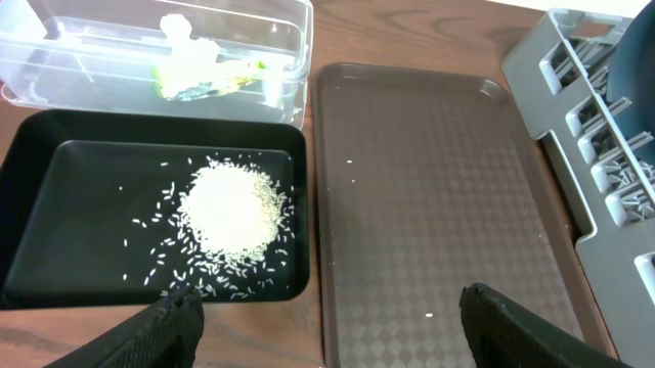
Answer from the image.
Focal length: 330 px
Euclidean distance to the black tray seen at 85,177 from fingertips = 34.5 cm
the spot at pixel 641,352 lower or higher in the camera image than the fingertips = lower
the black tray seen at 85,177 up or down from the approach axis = down
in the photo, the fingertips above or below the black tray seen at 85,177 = below
